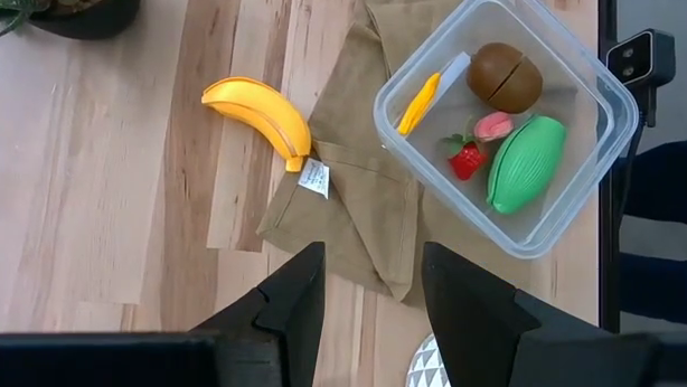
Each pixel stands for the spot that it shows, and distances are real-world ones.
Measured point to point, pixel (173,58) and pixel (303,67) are 0.110 m apart.
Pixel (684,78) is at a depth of 1.510 m.
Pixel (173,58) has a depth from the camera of 0.308 m.
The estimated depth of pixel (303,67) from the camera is 0.324 m.
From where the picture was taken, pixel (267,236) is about 0.301 m away.
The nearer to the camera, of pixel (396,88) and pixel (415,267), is pixel (396,88).
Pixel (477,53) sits 0.317 m from the camera.
